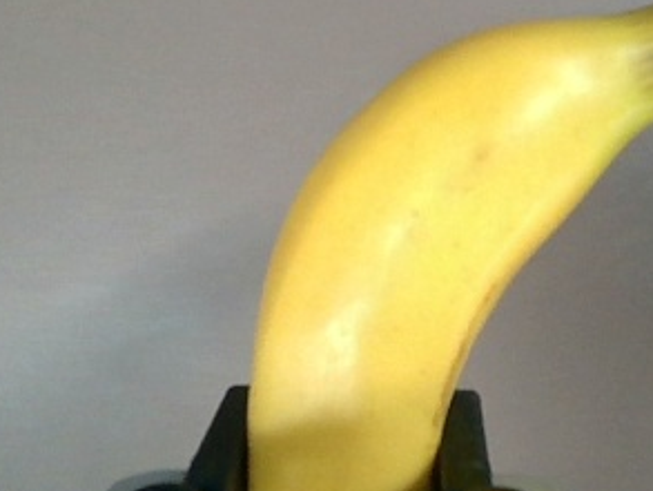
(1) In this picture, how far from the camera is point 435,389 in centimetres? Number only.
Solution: 13.7
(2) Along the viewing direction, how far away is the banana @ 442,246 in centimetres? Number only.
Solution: 13.2
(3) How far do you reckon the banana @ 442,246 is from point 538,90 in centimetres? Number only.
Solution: 2.9
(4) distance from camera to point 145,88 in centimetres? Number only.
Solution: 32.7
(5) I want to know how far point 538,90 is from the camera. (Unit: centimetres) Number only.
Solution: 13.2
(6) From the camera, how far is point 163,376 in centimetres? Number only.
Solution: 33.6
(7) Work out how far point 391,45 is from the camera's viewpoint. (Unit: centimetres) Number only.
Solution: 31.6
